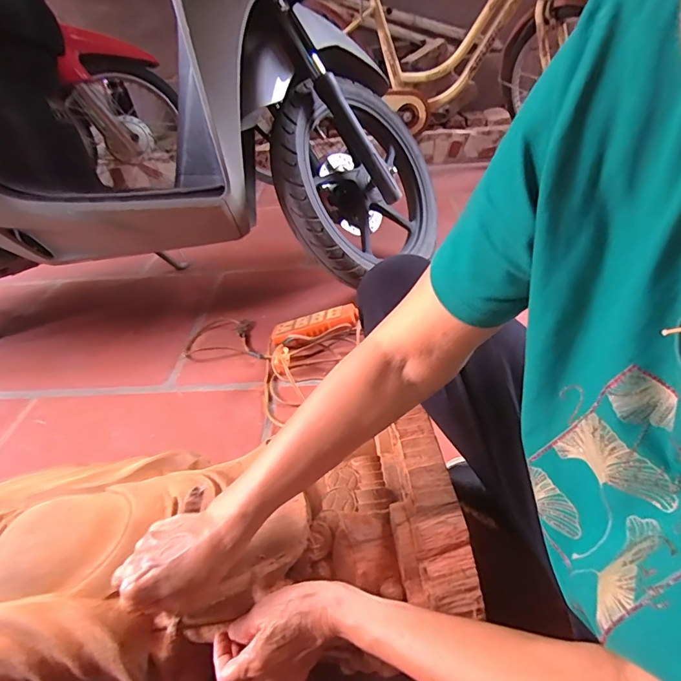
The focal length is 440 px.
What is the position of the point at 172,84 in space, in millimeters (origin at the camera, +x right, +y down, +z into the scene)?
(-834, -1274, 2209)

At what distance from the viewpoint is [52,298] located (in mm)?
1266

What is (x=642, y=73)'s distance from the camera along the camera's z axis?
0.606 feet

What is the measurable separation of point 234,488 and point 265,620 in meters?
0.112

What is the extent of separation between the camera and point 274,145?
3.043 feet

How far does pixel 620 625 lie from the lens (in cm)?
22.6

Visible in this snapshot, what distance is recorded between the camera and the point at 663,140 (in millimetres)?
187

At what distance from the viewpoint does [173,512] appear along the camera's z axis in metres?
0.494

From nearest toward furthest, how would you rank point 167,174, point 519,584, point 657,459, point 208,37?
point 657,459, point 519,584, point 208,37, point 167,174

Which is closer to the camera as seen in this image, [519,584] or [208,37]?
[519,584]

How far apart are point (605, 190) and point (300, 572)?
412mm

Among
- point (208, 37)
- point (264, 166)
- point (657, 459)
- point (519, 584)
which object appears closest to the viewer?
point (657, 459)

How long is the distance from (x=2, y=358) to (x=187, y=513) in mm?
922

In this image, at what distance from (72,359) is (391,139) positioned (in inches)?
38.25

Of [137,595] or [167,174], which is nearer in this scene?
[137,595]

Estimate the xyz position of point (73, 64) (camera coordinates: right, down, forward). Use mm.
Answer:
(-860, -892, 1434)

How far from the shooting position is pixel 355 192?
1.085 meters

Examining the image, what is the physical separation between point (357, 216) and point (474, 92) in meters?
1.328

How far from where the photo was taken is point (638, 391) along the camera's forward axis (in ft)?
0.760

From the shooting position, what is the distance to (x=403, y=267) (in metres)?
0.519

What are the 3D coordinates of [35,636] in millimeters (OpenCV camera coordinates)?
(-287, 280, 419)

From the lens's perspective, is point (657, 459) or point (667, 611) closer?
point (667, 611)

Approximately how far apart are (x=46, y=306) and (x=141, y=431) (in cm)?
64.5
